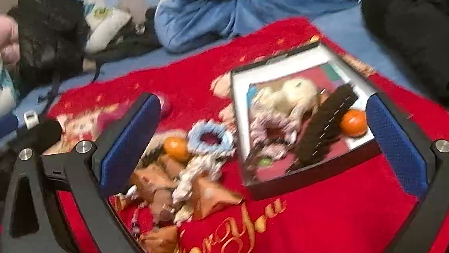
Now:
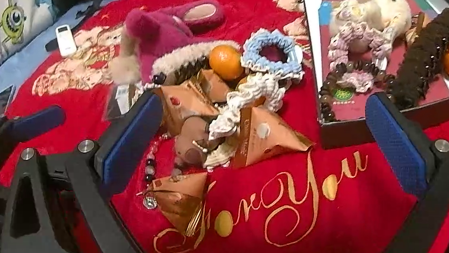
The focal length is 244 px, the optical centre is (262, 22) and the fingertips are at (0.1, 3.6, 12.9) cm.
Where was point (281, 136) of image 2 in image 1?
[220, 195]
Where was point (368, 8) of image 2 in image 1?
[275, 97]
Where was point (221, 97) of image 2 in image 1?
[177, 174]
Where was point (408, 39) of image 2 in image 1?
[314, 112]
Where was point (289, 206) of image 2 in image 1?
[233, 239]
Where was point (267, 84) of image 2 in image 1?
[206, 163]
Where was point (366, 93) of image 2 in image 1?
[281, 158]
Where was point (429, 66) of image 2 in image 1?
[323, 136]
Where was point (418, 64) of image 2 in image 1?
[313, 135]
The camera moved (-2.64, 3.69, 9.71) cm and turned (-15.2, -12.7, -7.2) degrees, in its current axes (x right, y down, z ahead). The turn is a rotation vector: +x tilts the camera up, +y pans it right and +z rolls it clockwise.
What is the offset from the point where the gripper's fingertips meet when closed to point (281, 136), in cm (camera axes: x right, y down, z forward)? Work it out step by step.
Match in image 1: (220, 195)
Lens distortion: too large to triangulate
Depth ≈ 16.8 cm
Right of the camera ≈ 1.4 cm
Down from the camera ≈ 8.5 cm
From the fingertips = (right, down, depth) - fingertips = (1.4, 8.5, 16.8) - (0.1, 3.6, 12.9) = (1.3, 4.9, 3.9) cm
If I closed now, would that point be between the fingertips? no
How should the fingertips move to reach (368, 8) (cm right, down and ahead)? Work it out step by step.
Match in image 1: (275, 97)
Lens distortion: too large to triangulate
Depth ≈ 23.9 cm
Right of the camera ≈ 11.1 cm
Down from the camera ≈ -1.4 cm
From the fingertips = (right, down, depth) - fingertips = (11.1, -1.4, 23.9) - (0.1, 3.6, 12.9) = (11.0, -5.0, 11.0) cm
If I closed now, would that point be between the fingertips? no
